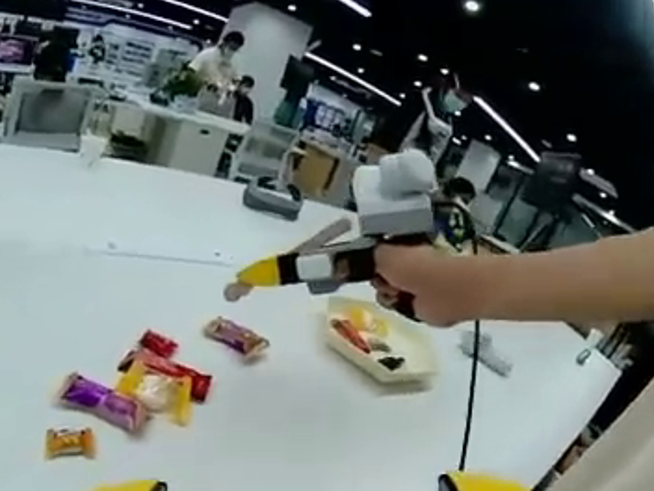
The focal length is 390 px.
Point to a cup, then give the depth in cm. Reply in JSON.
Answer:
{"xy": [93, 138], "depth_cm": 83.5}

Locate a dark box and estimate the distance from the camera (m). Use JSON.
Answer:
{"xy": [272, 198], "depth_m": 1.076}

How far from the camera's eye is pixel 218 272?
63.5 centimetres

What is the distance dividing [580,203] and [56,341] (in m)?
6.716

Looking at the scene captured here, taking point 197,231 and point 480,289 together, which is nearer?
point 480,289

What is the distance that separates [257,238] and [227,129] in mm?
2339

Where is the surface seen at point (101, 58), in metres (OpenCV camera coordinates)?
(-3.349, -3.016, 4.853)

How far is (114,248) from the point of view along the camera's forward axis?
561 mm

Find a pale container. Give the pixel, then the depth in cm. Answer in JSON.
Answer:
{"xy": [381, 345], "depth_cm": 61.6}

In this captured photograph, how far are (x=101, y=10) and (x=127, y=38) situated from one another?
0.701 metres

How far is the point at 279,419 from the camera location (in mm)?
382

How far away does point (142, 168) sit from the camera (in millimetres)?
1028

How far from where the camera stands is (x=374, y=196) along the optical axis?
13.46 inches

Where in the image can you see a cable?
(472, 385)

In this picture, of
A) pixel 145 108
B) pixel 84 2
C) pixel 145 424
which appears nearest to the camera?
pixel 145 424

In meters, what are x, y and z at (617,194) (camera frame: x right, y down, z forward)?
(4.767, -1.011, 5.140)

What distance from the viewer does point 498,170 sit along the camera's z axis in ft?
18.296

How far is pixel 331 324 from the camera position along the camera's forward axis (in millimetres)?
617

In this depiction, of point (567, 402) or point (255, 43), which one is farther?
point (255, 43)

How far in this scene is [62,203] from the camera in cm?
62.0

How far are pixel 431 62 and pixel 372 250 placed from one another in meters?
5.824

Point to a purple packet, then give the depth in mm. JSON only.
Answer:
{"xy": [101, 398], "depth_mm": 279}
